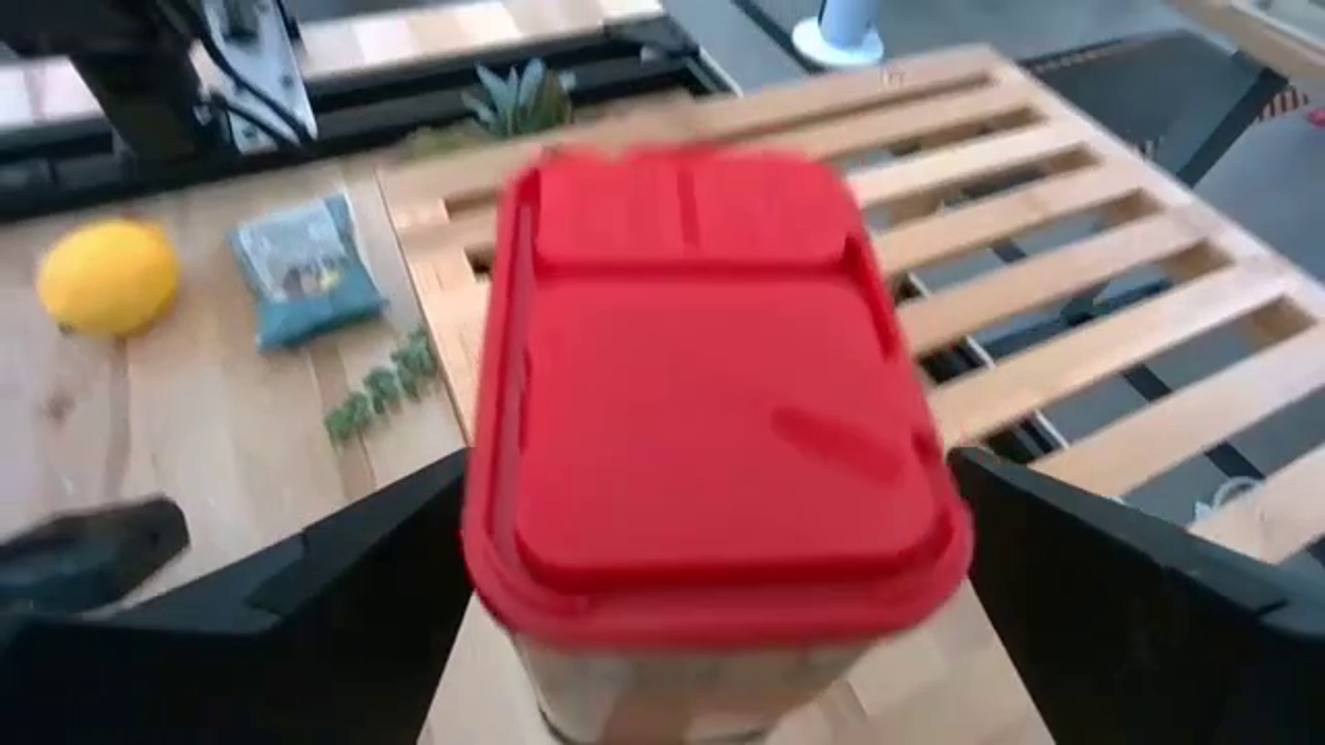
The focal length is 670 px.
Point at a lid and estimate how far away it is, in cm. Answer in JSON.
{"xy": [715, 445], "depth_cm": 6.6}
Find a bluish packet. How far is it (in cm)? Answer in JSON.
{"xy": [307, 265], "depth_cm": 37.6}
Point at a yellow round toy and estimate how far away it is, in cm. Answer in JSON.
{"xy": [104, 274], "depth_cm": 33.6}
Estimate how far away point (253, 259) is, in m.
0.378
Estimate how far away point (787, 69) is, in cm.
200.3
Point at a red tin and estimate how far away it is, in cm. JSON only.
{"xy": [704, 394], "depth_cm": 6.9}
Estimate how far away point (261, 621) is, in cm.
5.6
